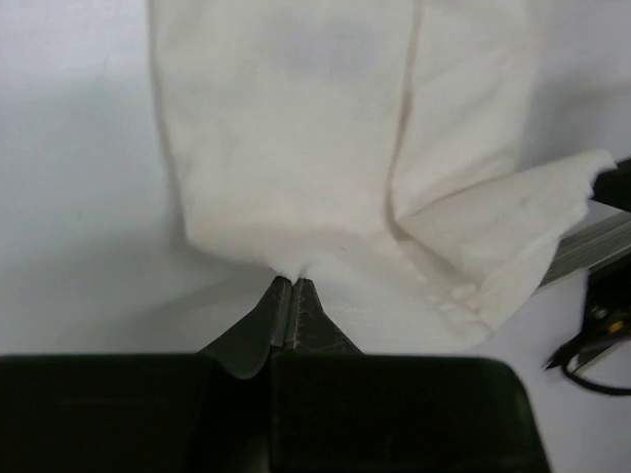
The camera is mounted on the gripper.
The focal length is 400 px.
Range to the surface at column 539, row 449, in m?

Estimated at 0.03 m.

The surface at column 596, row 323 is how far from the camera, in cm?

Looks like 42 cm.

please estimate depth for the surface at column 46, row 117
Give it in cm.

I'd estimate 16 cm.

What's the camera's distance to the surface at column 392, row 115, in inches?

9 in.

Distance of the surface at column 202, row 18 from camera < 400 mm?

Yep

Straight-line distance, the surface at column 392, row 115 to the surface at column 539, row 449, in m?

About 0.22 m, straight-line.

